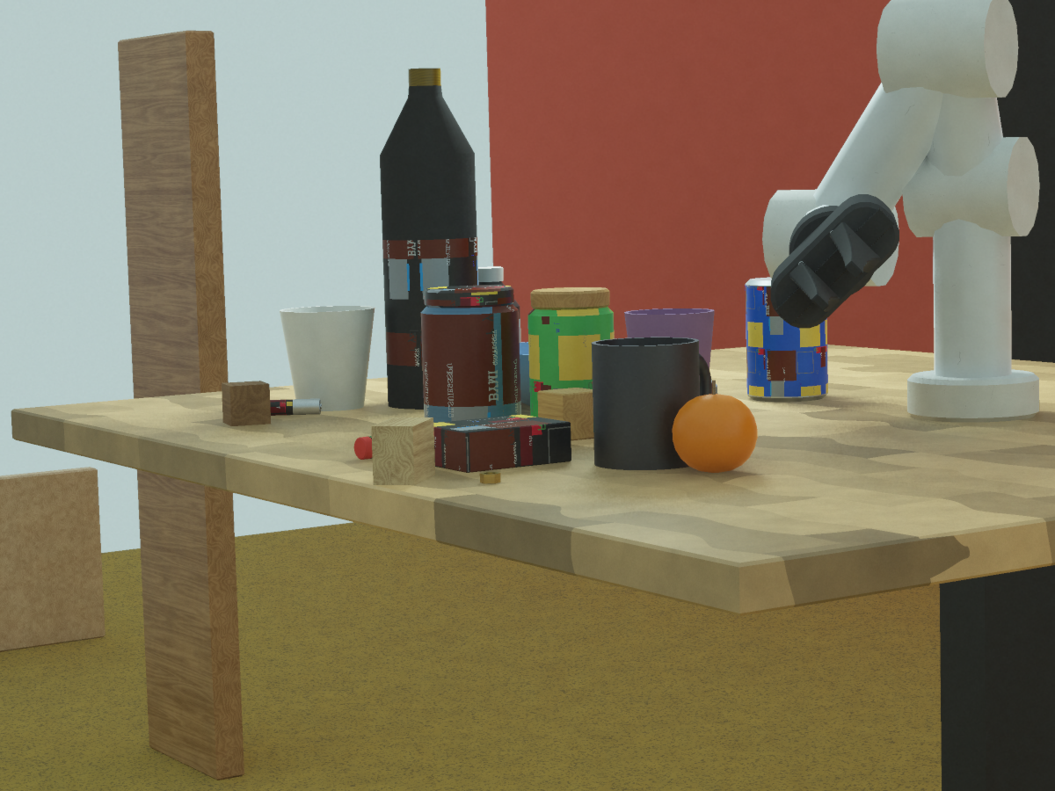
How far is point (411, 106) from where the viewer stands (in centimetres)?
213.8

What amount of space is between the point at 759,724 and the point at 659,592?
311.3cm

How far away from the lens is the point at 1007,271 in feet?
6.374

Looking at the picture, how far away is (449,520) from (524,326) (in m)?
5.709

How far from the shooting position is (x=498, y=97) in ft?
23.872

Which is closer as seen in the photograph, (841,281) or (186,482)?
(841,281)

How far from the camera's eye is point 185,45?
3.984 meters

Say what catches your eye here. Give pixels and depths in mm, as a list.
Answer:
- box [501, 443]: 1712 mm
- nut [490, 477]: 1638 mm

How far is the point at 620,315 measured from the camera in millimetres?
6853

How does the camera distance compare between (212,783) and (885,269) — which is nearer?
(885,269)

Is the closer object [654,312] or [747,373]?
[654,312]

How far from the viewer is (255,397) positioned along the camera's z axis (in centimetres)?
204.8

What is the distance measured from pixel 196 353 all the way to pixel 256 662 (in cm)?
123.2

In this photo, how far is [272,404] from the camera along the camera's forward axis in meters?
2.116

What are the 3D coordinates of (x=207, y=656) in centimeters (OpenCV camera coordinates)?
(-56.2, 46.0, 410.2)

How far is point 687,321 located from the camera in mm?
1817

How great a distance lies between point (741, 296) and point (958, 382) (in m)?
4.491

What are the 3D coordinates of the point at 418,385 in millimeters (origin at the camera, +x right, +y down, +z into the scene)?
(-99, -9, 2139)
